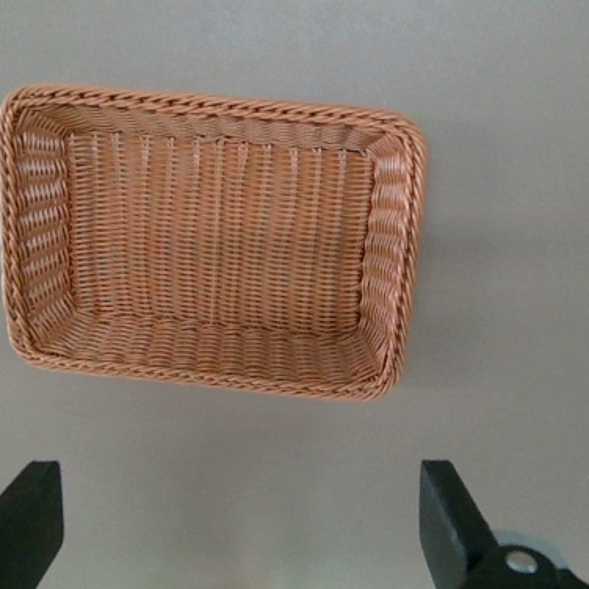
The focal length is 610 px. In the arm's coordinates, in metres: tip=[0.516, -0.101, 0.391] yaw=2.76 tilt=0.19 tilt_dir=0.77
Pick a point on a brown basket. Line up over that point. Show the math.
Brown basket: pixel (198, 238)
Spot straight below the gripper: (301, 201)
Gap right in the image ≈ -0.094 m
Gap up in the image ≈ -0.034 m
Image right, in the arm's axes = (cos(yaw), sin(yaw)) = (cos(2.76), sin(2.76)) = (-0.928, 0.372)
Image up, in the arm's axes = (-sin(yaw), cos(yaw)) = (-0.372, -0.928)
Move = gap right × image right + gap up × image up = -0.094 × (-0.928, 0.372) + (-0.034) × (-0.372, -0.928) = (0.100, -0.003) m
Goal = tip + move = (0.516, -0.101) + (0.100, -0.003) = (0.616, -0.104) m
Distance to move = √(0.100² + (-0.003)²) = 0.100 m
Lined up before the move (within 0.02 m)? 0.100 ≥ 0.02, so no
